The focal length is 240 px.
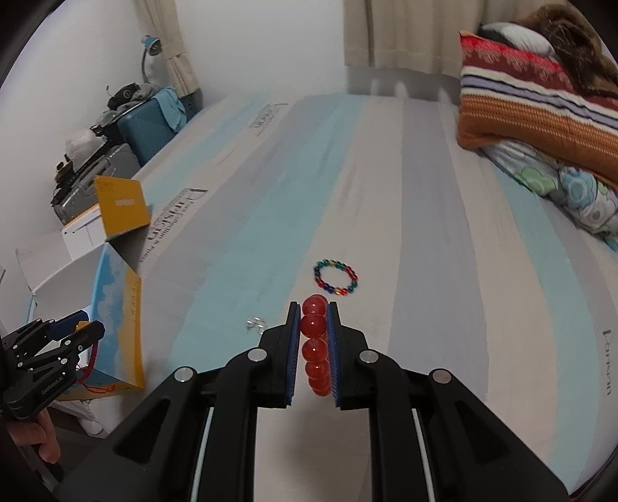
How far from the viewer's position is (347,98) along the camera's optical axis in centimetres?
85.4

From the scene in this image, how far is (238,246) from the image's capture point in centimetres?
41.9

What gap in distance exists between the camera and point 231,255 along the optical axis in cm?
40.5

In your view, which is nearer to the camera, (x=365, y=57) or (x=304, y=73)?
(x=365, y=57)

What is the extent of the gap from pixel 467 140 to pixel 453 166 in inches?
5.84

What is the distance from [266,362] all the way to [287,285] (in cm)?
28.5

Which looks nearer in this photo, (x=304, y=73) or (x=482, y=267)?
(x=482, y=267)

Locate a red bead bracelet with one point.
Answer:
[314,347]

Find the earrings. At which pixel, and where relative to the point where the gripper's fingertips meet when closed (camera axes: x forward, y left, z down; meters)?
(255, 324), offset (0.186, 0.085, 0.065)

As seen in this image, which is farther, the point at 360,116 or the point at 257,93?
the point at 257,93

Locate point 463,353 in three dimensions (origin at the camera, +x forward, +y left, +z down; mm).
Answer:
(253, -198, 136)

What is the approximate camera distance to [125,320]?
287mm

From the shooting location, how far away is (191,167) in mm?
671

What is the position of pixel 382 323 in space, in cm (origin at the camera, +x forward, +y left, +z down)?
(30.1, -9.1, 9.5)

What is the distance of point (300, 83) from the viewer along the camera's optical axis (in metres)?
0.91

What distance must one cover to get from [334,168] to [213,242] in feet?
1.09

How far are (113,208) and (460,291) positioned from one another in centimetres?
63.2

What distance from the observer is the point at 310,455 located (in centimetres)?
20.0

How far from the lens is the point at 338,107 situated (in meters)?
0.81
